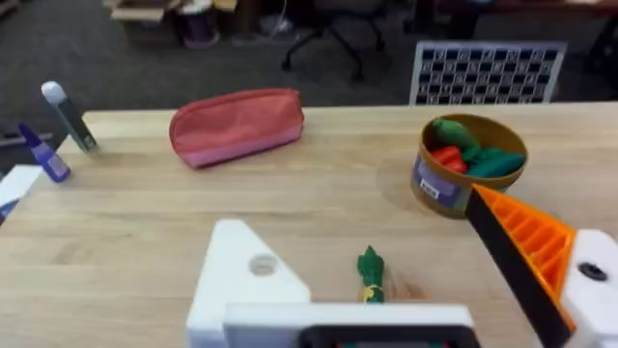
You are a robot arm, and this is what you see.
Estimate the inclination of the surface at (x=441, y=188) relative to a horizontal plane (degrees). 85
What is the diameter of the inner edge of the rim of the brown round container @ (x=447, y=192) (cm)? 13
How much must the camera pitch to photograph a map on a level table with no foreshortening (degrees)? 45
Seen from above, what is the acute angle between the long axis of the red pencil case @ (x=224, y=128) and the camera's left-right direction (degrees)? 20
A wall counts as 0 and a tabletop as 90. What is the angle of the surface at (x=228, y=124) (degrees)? 33
